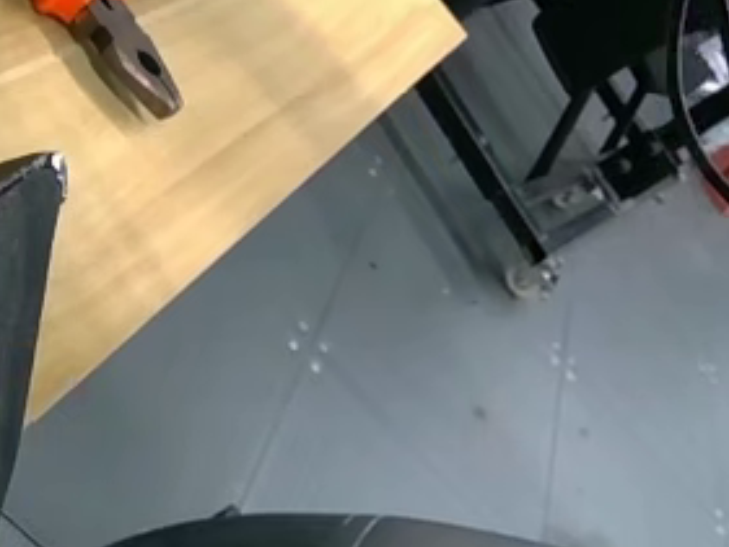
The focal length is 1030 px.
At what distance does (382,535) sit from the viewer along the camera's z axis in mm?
441

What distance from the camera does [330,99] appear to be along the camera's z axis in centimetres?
50.9

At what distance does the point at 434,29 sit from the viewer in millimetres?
666

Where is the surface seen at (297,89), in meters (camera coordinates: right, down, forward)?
(-0.032, -0.089, 0.486)

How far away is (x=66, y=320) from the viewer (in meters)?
0.31

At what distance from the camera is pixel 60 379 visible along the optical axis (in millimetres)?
301

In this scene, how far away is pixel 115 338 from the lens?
324 mm

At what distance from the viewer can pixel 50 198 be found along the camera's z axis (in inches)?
4.11

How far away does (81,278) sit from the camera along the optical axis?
0.33 metres

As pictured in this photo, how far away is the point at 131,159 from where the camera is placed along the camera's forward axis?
371mm
